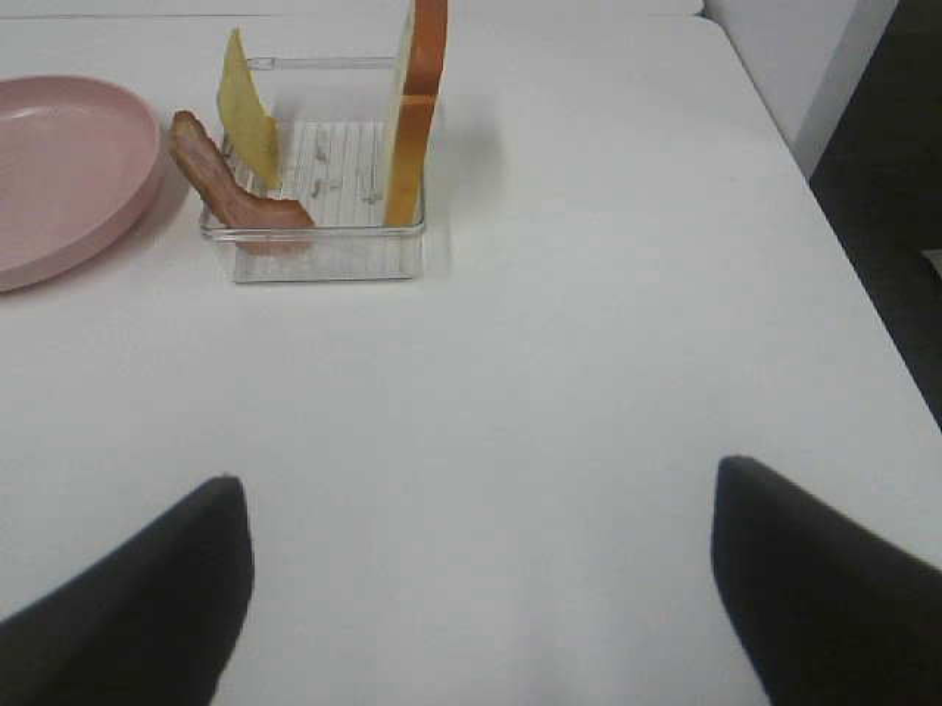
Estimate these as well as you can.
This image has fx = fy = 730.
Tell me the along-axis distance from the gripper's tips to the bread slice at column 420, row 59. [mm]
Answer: 341 mm
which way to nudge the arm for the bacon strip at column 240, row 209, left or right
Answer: Left
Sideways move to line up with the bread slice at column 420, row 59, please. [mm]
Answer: Left: 21 mm
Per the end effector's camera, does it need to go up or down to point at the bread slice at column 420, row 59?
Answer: Up
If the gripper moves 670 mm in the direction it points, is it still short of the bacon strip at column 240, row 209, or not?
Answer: No
